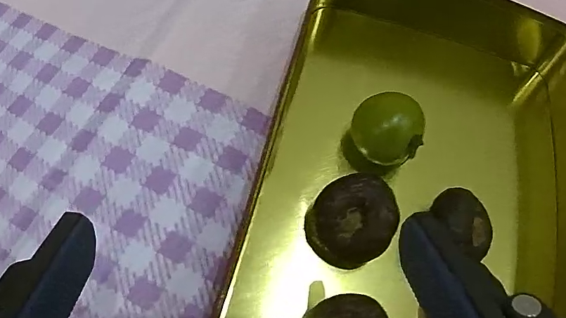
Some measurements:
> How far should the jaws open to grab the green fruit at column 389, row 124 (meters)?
Around 0.037 meters.
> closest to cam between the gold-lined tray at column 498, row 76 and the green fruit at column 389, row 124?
The green fruit.
